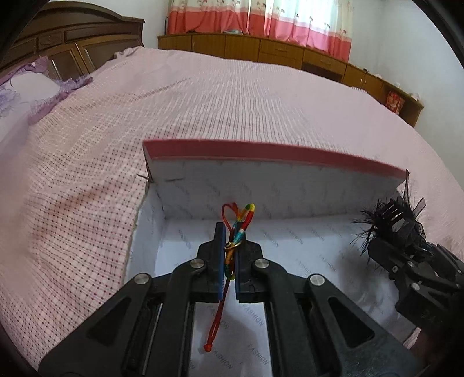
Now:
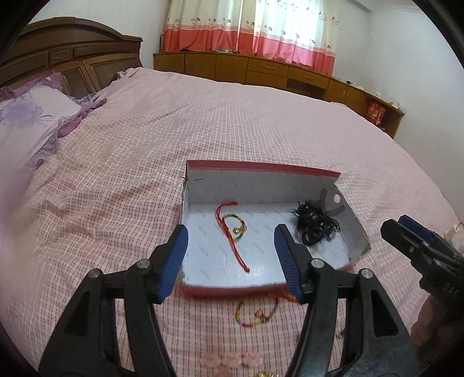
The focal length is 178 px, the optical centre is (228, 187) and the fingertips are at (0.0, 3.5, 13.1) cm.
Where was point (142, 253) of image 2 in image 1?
[82, 308]
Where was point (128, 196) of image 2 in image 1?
[77, 204]
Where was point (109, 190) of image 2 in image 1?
[52, 194]
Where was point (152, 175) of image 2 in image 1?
[117, 168]
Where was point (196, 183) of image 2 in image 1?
[172, 185]
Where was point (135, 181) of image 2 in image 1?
[92, 178]
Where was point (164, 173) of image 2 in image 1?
[134, 165]
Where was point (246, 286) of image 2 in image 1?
out of view
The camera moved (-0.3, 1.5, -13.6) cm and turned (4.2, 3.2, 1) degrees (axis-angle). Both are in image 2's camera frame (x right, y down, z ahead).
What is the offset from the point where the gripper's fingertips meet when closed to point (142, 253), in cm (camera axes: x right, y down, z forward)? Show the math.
Same point in image 1: (82, 308)
Lens distortion: too large to triangulate
Estimated depth ~ 20.3 cm
Right of the camera ~ -11.3 cm
Down from the camera ~ 8.8 cm
From the fingertips = (right, down, depth) - fingertips = (-11.3, 8.8, 20.3) - (0.0, 3.5, 13.1) = (-11.3, 5.3, 7.2) cm
Is that point where the fingertips would close? no
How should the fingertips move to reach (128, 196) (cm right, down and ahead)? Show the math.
Same point in image 1: (77, 204)
Lens distortion: too large to triangulate
Estimated depth ~ 26.4 cm
Right of the camera ~ -16.6 cm
Down from the camera ~ 1.6 cm
From the fingertips = (right, down, depth) - fingertips = (-16.6, 1.6, 26.4) - (0.0, 3.5, 13.1) = (-16.6, -1.9, 13.3) cm
Is that point where the fingertips would close? no
